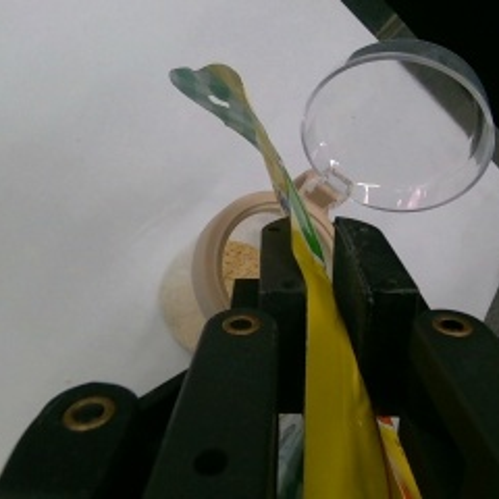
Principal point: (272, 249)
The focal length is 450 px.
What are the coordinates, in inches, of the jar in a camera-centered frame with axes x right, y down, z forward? [-0.9, 0.3, 8.0]
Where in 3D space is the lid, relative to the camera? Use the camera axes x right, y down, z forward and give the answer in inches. [2.2, -2.1, 7.8]
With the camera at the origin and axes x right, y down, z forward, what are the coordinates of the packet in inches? [0.4, 0.8, 3.2]
